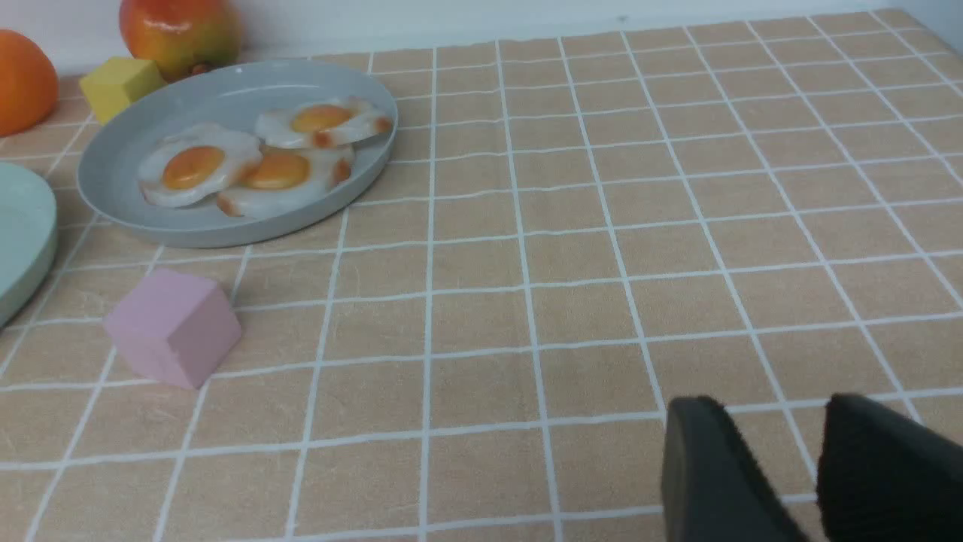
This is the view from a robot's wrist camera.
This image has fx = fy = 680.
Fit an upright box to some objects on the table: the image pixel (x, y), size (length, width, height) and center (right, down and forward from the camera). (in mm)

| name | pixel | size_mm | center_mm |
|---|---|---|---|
| pink cube | [174, 328] | [36, 36, 34] | [-130, 28, 298] |

